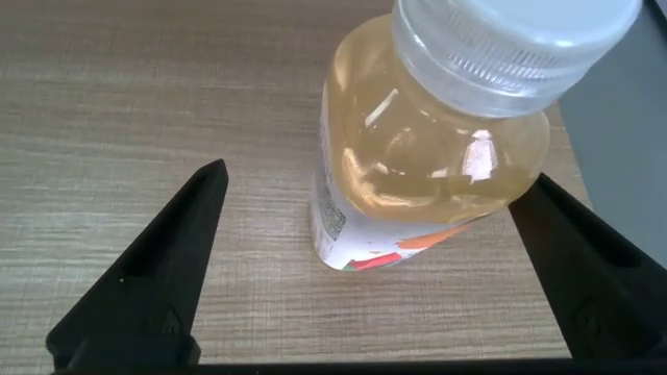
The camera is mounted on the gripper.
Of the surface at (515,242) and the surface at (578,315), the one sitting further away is the surface at (515,242).
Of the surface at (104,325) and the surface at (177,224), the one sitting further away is the surface at (177,224).
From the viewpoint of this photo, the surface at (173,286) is 80 mm away.
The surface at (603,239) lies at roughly 80 mm from the camera.
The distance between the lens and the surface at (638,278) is 71 mm.
